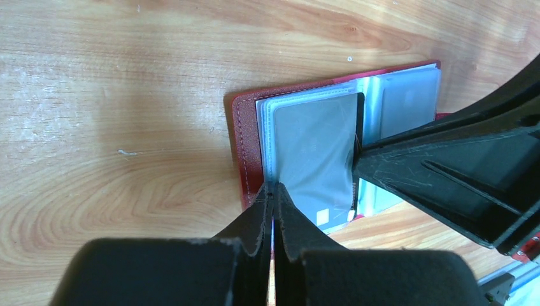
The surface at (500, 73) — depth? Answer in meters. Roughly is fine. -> 0.24 m
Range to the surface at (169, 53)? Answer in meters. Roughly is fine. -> 0.11 m
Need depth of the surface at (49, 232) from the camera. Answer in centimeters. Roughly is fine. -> 11 cm
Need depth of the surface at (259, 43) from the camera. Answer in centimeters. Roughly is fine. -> 13 cm
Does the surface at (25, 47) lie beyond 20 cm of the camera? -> No
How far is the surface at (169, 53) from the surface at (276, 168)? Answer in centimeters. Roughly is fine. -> 7 cm
